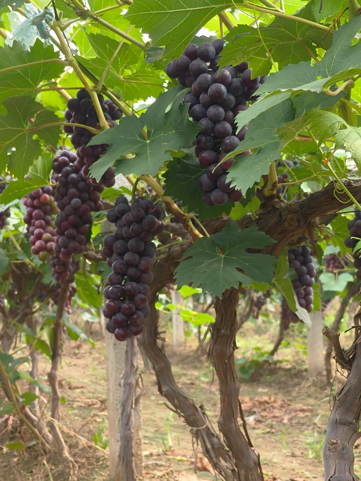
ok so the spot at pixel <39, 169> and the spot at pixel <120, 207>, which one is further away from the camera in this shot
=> I'd go with the spot at pixel <39, 169>.
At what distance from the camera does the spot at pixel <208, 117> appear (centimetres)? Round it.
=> 102 cm, roughly.
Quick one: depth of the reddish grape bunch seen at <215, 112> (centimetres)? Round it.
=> About 101 cm.
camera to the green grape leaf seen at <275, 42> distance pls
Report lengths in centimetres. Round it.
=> It's 106 cm away.
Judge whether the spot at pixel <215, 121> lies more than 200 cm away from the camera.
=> no
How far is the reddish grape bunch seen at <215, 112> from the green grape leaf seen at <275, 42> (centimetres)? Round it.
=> My estimate is 16 cm.
